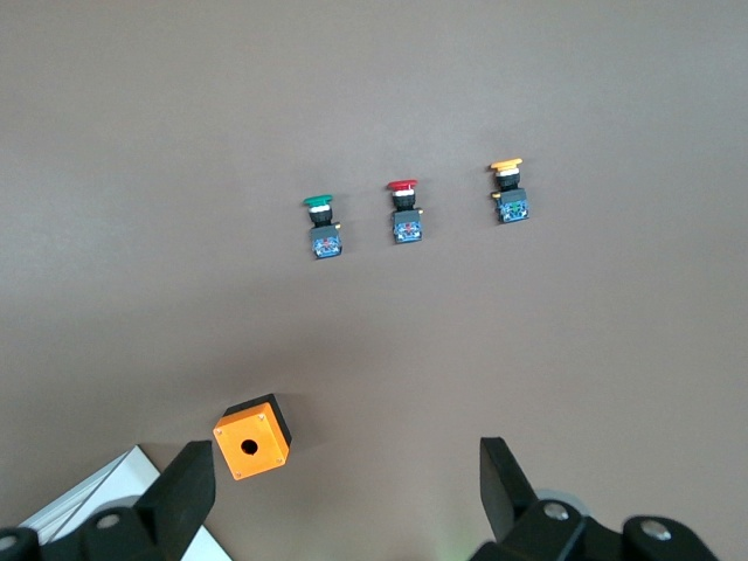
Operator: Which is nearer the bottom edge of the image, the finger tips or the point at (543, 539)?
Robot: the point at (543, 539)
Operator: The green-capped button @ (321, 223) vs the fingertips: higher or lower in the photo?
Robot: higher
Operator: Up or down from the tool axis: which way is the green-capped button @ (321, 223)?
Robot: up
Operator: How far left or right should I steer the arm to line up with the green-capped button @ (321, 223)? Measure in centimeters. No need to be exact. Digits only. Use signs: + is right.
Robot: -5
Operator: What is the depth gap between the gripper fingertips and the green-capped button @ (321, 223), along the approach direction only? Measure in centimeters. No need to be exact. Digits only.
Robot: 43
